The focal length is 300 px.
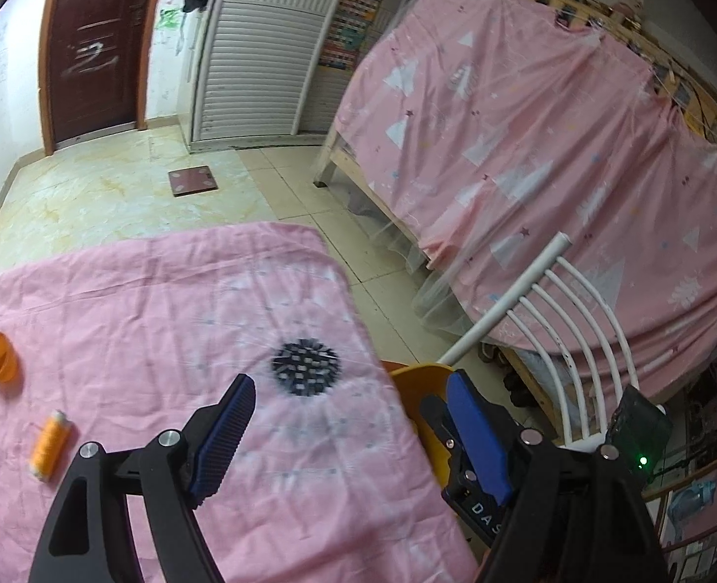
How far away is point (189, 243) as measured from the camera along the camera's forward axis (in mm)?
247

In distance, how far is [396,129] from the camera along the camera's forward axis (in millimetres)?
1225

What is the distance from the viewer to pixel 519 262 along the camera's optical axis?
40.70 inches

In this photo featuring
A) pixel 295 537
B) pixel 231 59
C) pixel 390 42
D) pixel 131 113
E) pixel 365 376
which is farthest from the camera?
pixel 131 113

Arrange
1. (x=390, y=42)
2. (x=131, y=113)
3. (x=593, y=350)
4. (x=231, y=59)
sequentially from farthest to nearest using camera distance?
(x=131, y=113)
(x=231, y=59)
(x=390, y=42)
(x=593, y=350)

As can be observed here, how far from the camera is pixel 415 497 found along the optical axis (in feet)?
0.611

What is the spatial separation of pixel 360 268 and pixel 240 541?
1.353m

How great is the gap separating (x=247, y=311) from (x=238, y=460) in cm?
12.1

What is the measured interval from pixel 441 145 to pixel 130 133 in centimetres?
218.0

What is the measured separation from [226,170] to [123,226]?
734 mm

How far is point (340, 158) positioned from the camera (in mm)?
1557

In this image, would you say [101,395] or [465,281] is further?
[465,281]

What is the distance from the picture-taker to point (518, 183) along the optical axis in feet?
3.105

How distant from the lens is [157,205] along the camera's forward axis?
4.101 ft

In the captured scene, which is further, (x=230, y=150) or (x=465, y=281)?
(x=230, y=150)

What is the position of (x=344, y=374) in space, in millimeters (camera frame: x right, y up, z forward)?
(-11, -66, 235)

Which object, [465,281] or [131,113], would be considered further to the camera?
[131,113]

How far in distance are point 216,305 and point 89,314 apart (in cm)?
11.7

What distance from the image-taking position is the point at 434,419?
169 millimetres

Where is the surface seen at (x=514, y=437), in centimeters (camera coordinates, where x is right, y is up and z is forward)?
(4.6, -4.2, 7.3)

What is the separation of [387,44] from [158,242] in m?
1.542

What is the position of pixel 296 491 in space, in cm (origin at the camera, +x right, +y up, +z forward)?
(-4.0, -13.1, 16.4)

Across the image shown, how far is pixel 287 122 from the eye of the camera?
1.859 metres
